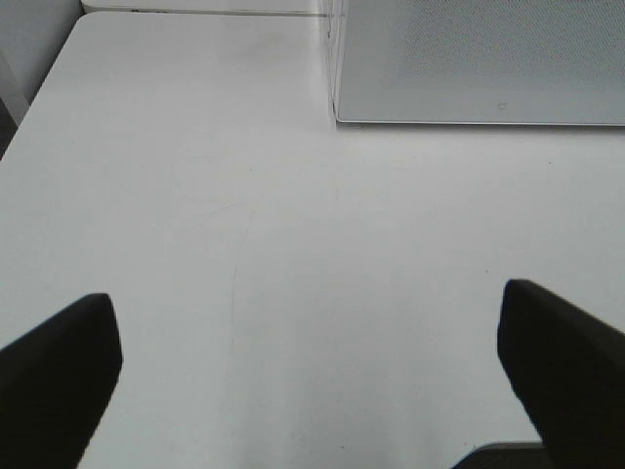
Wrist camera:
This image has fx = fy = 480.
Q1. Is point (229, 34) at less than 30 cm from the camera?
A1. No.

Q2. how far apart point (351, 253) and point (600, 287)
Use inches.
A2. 8.0

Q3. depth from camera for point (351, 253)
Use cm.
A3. 41.5

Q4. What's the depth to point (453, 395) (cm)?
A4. 34.1

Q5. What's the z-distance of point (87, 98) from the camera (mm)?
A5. 542

